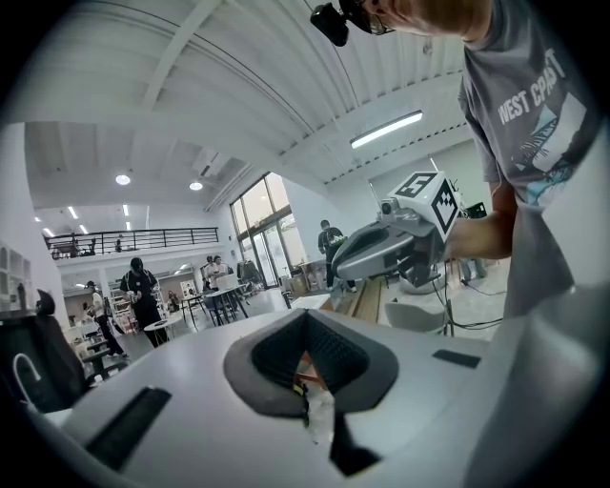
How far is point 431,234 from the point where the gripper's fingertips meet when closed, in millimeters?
158

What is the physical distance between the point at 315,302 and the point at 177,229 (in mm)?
6577

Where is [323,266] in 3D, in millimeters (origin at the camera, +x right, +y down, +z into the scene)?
(490, 651, 3583)

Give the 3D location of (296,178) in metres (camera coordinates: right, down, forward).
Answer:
(-0.138, -1.171, 2.579)

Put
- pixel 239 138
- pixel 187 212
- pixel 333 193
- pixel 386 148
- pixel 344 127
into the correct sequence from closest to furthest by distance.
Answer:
pixel 239 138
pixel 344 127
pixel 386 148
pixel 333 193
pixel 187 212

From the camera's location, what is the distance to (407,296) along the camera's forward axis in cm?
206.1

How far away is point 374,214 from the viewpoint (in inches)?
128.67

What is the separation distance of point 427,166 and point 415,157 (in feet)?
1.290

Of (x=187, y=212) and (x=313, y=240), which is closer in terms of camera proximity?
(x=313, y=240)

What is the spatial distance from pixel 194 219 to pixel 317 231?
5722mm

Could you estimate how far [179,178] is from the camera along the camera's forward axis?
4.317 meters

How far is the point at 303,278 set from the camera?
12.260ft

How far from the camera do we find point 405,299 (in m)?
1.997

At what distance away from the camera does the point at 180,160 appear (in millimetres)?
3612

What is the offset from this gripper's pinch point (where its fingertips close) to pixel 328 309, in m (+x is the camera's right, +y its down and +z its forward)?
(0.235, 0.639, 1.248)

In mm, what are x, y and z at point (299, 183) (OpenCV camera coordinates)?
(-89, -1142, 2743)

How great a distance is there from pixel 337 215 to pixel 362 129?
214.4 cm

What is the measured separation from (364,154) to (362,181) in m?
0.703

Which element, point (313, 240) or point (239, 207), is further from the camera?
point (239, 207)

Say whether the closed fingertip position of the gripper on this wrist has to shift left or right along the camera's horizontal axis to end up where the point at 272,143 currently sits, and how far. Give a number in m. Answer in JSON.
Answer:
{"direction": "left", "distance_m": 0.461}

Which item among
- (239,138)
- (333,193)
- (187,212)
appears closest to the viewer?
(239,138)

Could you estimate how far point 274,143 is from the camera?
5.883ft

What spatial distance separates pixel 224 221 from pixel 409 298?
24.126 feet

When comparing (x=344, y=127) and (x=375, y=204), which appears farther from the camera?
(x=375, y=204)

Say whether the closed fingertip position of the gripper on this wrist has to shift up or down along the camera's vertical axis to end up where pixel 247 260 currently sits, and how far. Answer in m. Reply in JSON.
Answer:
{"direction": "down", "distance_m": 0.774}

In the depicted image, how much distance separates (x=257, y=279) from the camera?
5.516 m

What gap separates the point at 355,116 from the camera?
1534mm
